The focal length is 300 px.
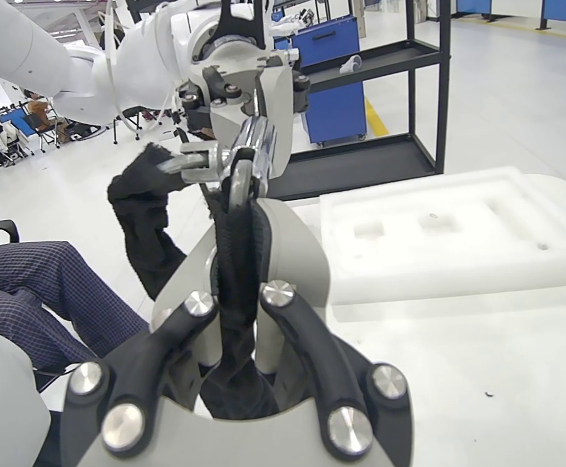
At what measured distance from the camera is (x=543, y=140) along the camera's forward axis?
5.375 feet

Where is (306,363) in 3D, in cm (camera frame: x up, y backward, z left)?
(-3.0, -7.0, -0.4)

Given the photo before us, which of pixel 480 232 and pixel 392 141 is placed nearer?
pixel 480 232

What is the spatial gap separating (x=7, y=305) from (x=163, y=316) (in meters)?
0.912

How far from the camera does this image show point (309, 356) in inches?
2.77

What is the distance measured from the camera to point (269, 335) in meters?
0.084

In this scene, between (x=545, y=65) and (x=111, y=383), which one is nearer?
(x=111, y=383)

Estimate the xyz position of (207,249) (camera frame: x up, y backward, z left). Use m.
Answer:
(-0.006, -0.103, 0.028)

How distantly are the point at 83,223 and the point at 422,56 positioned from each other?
2.323 m

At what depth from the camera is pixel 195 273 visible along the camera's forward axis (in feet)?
0.308

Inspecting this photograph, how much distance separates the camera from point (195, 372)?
79mm

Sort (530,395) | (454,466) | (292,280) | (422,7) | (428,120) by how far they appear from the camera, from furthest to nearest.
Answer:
(422,7) → (428,120) → (530,395) → (454,466) → (292,280)

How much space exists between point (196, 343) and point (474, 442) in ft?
0.998

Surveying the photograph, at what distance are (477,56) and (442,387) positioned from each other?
373.4cm

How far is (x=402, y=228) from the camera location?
17.27 inches

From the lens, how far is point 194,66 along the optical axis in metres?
0.208

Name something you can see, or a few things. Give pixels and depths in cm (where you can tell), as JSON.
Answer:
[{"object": "black sleeve", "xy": [233, 255], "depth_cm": 9.7}, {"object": "white foam tray", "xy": [459, 242], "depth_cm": 39.4}, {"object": "black shelf rack", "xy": [422, 48]}]

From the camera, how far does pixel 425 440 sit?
274 millimetres
